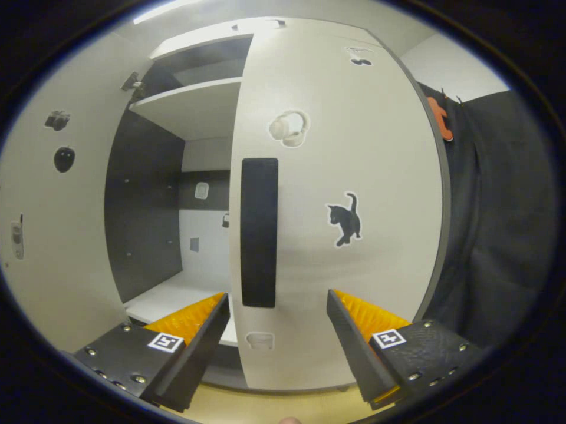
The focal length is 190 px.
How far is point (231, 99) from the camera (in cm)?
27.5
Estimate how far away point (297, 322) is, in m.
0.176
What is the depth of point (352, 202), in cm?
16.7
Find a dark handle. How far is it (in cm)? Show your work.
Pixel: (260, 166)
Opposite edges: (240, 232), (276, 233)
Apparent size = √((276 - 240)² + (233 - 232)²) = 36 px
Real size ≈ 2.6 cm
Depth = focal length × real size / apparent size = 190 × 2.6 / 36 = 13.7 cm
